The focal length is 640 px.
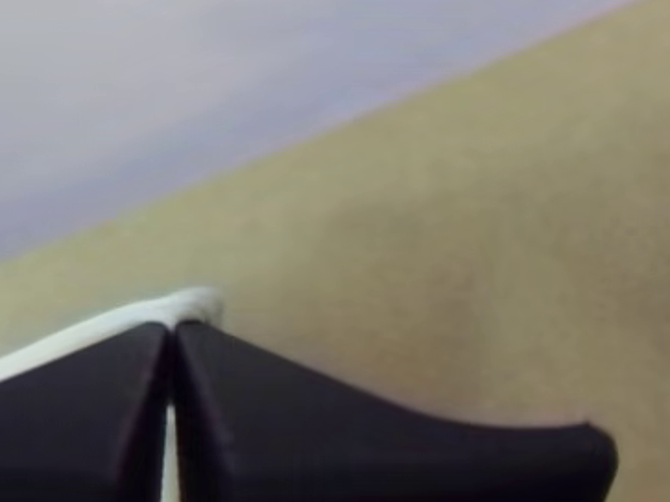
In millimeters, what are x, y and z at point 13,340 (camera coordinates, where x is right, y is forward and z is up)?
(-122, 221, -38)

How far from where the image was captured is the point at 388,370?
168 millimetres

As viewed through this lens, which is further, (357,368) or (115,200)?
(115,200)

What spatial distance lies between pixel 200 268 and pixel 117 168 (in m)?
0.20

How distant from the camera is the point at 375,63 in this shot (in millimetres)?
342

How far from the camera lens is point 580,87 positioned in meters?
0.19

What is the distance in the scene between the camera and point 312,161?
212 millimetres

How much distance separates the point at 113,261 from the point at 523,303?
0.475ft

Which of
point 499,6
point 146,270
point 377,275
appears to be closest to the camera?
point 377,275

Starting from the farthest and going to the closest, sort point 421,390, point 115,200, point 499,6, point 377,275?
point 115,200 → point 499,6 → point 377,275 → point 421,390

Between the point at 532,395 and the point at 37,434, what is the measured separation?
0.13m

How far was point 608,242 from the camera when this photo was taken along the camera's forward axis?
161mm

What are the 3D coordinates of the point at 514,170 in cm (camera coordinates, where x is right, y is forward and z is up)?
(5.4, 18.2, 2.2)

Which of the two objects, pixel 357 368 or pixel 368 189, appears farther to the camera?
pixel 368 189

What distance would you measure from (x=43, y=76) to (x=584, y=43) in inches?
10.65

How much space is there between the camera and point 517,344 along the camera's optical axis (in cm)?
15.8

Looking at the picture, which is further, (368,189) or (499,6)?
(499,6)

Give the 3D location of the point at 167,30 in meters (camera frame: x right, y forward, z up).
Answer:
(-0.083, 0.301, 0.113)

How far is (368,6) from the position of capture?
0.31m

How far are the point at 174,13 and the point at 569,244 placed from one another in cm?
22.5

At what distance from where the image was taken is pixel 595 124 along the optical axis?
178 millimetres

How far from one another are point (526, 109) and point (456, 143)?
0.03m

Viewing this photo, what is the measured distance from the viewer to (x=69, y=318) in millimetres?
216
